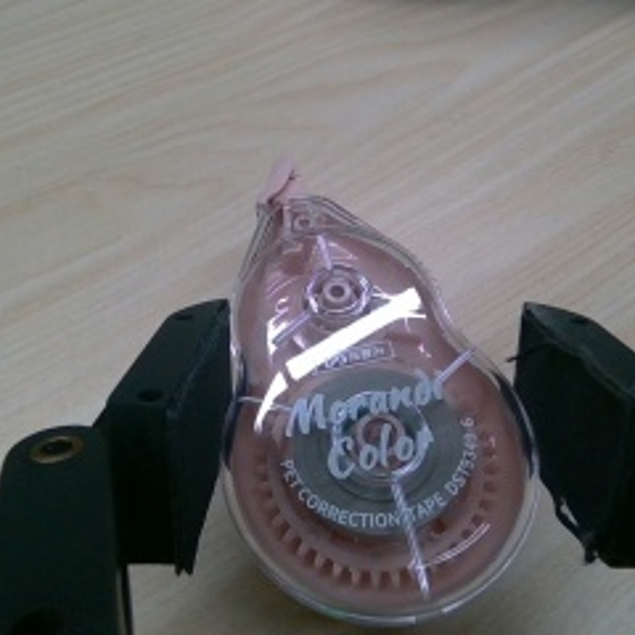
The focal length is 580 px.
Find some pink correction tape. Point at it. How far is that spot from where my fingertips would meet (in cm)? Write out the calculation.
Where the fingertips would meet: at (377, 355), depth ≈ 11.4 cm
Pink correction tape: at (379, 469), depth ≈ 7.9 cm
Ahead = object depth - fingertip depth = 7.9 - 11.4 = -3.5 cm
Right of the fingertips ≈ -0.3 cm
Down from the fingertips ≈ 1.3 cm
Straight-line distance = sqrt(ahead^2 + right^2 + down^2) = sqrt((-3.5)^2 + (-0.3)^2 + 1.3^2) = 3.7 cm
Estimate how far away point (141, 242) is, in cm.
15.9
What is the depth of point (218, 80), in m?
0.196
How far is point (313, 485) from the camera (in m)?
0.079
